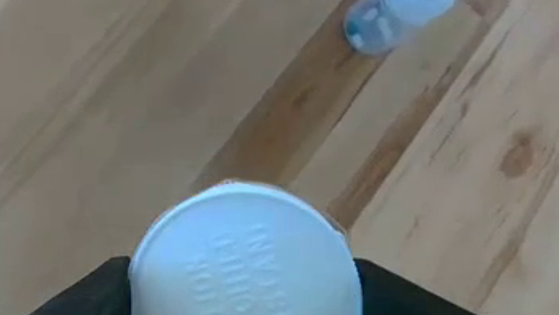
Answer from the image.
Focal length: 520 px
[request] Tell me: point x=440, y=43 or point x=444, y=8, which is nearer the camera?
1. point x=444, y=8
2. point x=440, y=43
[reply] 1.
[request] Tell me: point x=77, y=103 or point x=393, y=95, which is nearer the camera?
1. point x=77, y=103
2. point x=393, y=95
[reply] 1.
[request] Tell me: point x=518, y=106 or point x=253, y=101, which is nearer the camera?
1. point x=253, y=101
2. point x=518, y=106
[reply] 1.
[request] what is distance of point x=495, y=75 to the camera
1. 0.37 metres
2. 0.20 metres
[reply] 1.
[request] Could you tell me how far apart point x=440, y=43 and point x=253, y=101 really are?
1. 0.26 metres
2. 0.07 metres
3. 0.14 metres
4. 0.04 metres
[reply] 3.
